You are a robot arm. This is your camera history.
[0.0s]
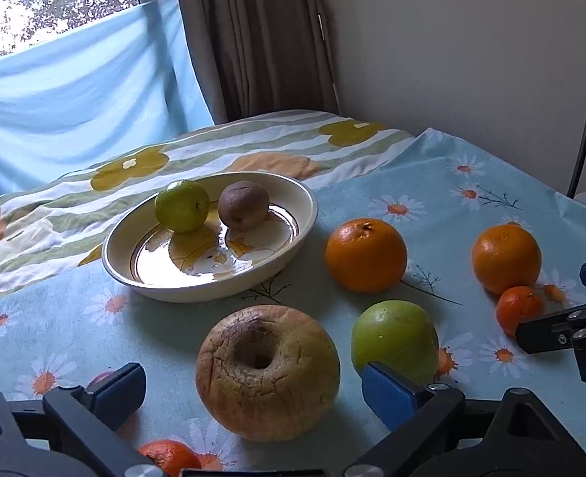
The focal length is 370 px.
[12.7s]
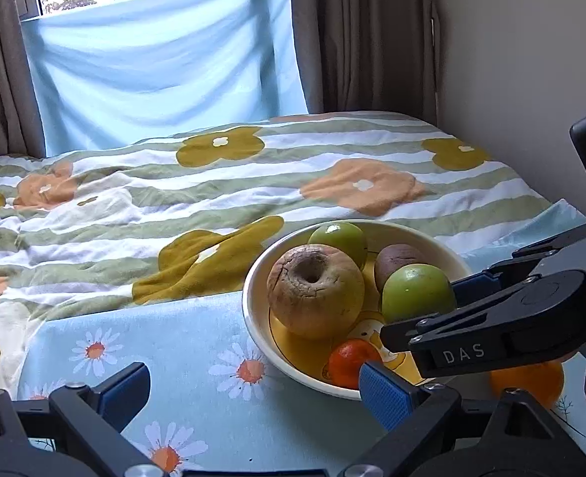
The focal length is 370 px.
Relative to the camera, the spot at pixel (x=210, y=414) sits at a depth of 24 centimeters.
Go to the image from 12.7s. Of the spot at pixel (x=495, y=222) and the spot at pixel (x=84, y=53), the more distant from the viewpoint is the spot at pixel (x=84, y=53).
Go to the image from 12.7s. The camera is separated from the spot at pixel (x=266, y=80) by 150 centimeters.
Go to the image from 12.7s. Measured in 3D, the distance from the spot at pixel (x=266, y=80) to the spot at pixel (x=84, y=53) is 78 centimeters.
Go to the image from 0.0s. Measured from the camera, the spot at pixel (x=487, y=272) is 25 centimeters away.
